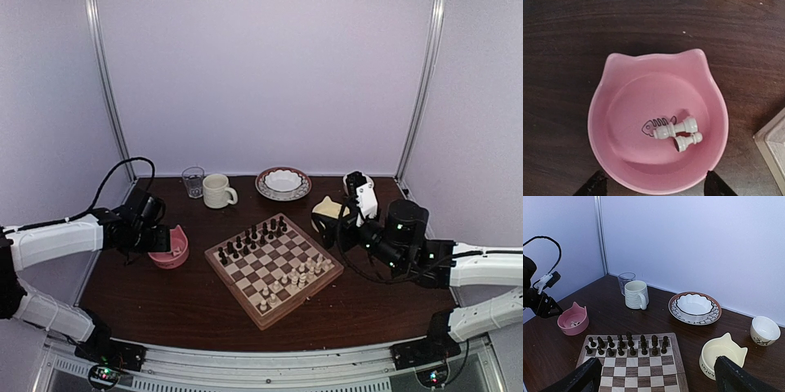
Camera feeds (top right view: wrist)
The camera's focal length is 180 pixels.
Is the pink bowl at (x=654, y=180) beyond where the jaws end up after a 0.058 metres advance along their pointing direction?
nope
Is the pink bowl at (x=654, y=180) within 0.047 metres of the gripper's line of approach?
nope
